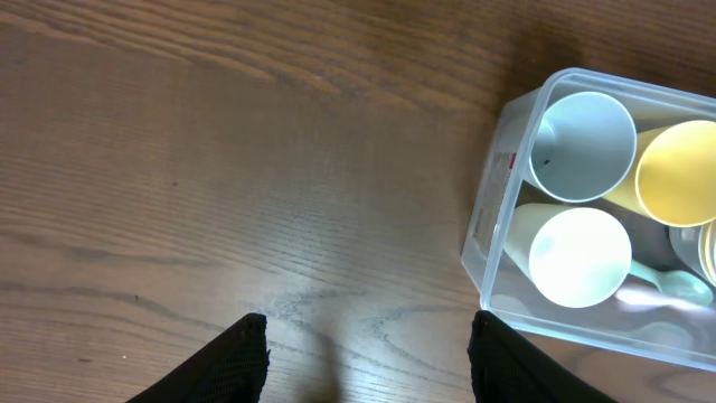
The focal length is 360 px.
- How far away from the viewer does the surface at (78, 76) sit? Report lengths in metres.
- 0.326 metres
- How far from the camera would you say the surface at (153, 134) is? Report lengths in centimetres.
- 33.5 centimetres
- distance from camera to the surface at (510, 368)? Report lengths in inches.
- 2.7 inches
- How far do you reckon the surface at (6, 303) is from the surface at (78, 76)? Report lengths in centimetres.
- 23.8 centimetres
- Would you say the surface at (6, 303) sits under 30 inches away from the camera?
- yep
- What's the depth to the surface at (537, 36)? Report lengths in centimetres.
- 32.7 centimetres
